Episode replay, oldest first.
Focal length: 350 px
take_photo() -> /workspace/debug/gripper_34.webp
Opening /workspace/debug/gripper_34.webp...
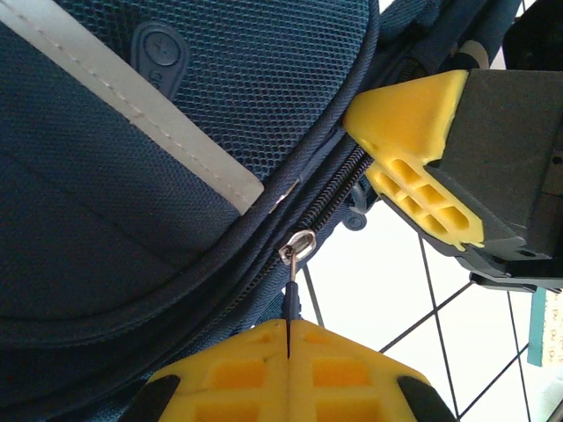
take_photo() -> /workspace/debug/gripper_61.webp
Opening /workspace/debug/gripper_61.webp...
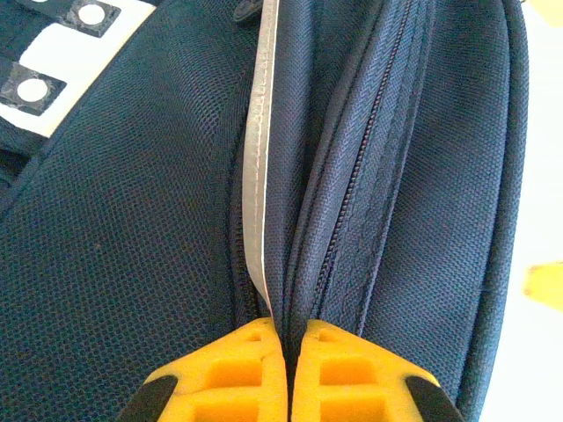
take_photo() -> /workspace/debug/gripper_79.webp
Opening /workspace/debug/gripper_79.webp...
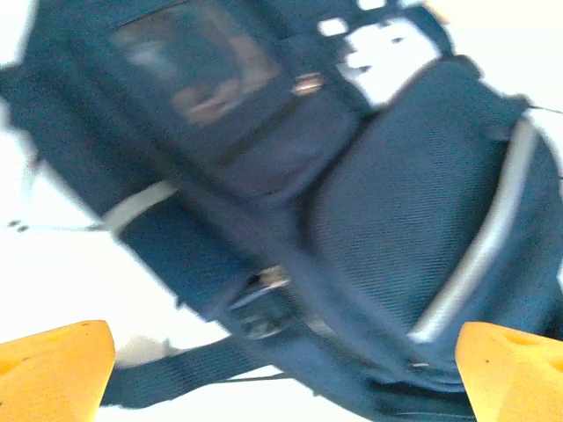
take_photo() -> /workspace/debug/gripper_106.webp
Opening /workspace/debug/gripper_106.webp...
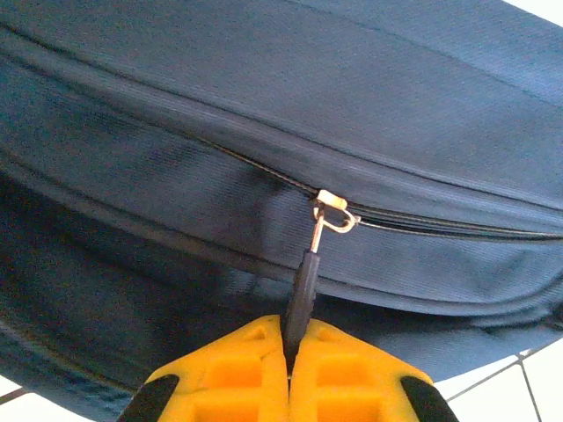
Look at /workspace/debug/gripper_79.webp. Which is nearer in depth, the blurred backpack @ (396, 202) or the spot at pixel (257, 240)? the spot at pixel (257, 240)
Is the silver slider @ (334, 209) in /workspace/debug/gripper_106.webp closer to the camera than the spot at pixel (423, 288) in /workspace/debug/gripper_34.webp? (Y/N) Y
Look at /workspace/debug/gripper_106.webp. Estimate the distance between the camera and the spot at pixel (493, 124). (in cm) 13.5 centimetres
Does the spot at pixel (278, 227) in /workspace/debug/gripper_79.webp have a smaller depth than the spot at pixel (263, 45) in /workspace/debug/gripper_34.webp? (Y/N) N
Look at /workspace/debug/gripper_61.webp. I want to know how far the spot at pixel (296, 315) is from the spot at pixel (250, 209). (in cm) 3.0 centimetres
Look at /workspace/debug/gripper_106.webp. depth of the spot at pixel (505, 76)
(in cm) 13.7 centimetres
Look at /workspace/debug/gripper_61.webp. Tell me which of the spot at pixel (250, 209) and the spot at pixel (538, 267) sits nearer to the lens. the spot at pixel (250, 209)
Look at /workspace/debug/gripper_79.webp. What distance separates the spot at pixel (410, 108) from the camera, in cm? 27.3 centimetres
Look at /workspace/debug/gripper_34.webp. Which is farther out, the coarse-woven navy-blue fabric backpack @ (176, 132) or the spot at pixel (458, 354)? the spot at pixel (458, 354)
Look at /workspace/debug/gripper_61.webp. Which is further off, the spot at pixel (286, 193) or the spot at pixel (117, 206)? the spot at pixel (117, 206)
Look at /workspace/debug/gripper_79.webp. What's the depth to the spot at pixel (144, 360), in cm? 22.2 centimetres
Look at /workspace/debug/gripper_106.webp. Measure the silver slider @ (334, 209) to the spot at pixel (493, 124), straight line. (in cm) 7.5 centimetres
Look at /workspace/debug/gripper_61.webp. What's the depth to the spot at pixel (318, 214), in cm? 9.3 centimetres
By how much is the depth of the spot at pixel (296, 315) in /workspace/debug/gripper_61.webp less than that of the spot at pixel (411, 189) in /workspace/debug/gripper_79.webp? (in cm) 16.4 centimetres
